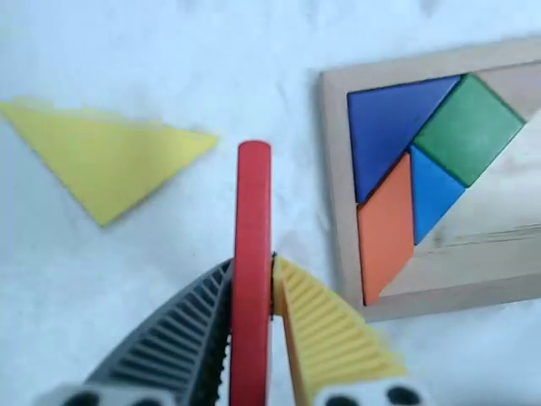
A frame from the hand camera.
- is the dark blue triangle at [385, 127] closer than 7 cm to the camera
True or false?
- false
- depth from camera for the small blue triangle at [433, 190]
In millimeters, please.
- 180 mm
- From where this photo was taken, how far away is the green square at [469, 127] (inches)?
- 6.8 in
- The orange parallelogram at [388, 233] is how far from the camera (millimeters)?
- 186 mm
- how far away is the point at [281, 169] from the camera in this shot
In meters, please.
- 0.178 m
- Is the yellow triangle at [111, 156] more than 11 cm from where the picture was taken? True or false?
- true
